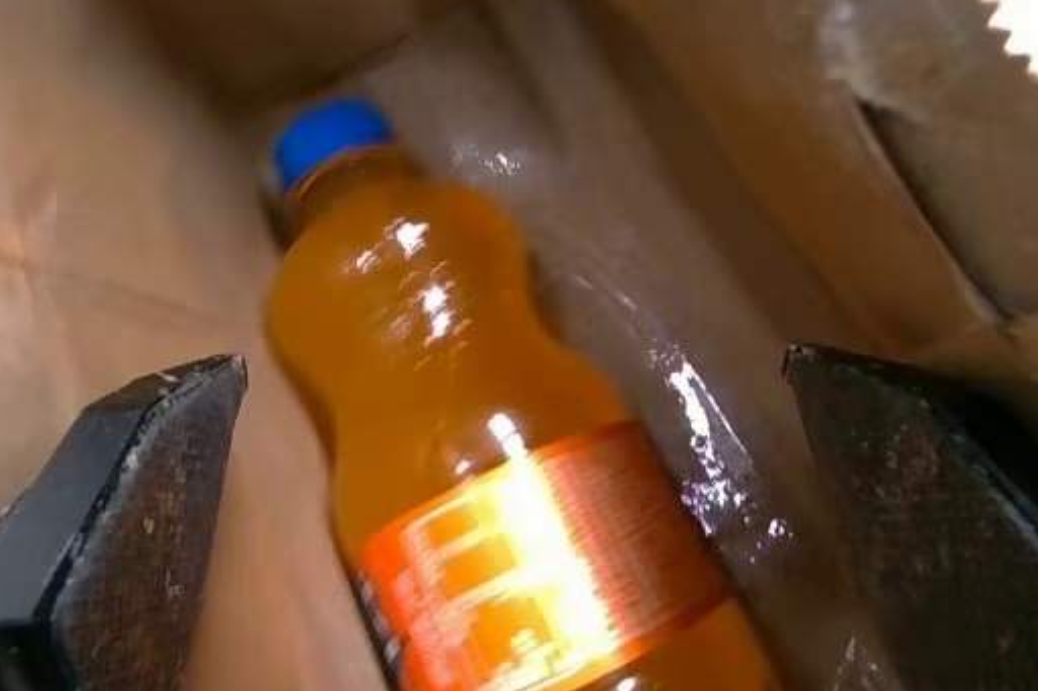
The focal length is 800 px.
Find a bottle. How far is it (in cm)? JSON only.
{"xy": [574, 651], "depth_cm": 11.1}
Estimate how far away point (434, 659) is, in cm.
11.7
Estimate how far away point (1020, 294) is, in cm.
7.7
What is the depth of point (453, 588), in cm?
11.7
